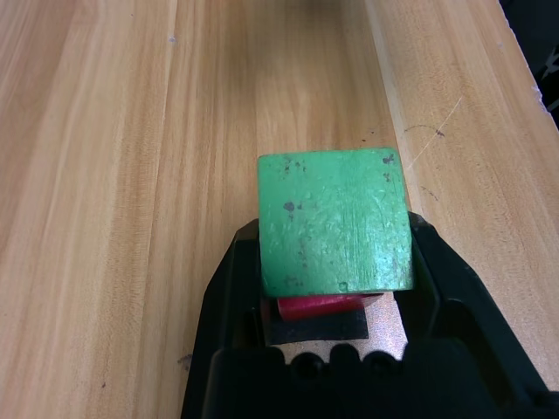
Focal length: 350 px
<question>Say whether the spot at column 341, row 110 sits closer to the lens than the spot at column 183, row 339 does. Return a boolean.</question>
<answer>false</answer>
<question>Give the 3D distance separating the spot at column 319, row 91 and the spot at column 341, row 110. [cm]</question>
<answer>approx. 2.0cm</answer>
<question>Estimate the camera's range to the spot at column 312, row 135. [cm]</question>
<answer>approx. 20.3cm</answer>
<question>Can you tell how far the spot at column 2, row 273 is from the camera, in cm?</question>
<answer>approx. 17.5cm</answer>
